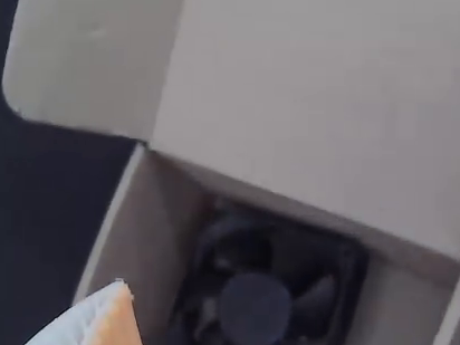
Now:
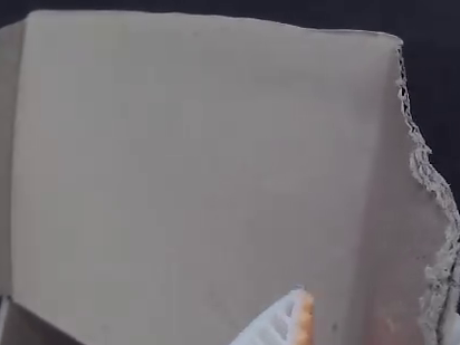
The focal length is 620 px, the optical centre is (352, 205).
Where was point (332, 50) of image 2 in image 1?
out of view
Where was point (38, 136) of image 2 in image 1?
[214, 4]
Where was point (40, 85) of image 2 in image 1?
out of view
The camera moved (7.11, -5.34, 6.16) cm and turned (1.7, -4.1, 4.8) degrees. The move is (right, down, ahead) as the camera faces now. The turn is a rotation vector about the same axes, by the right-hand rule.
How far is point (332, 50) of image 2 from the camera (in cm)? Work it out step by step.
Match in image 1: out of view, so can't triangulate
Depth by eye ~ 15.8 cm
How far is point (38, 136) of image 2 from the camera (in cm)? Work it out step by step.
Match in image 1: (214, 4)
Lens distortion: too large to triangulate
Depth by eye ~ 21.1 cm
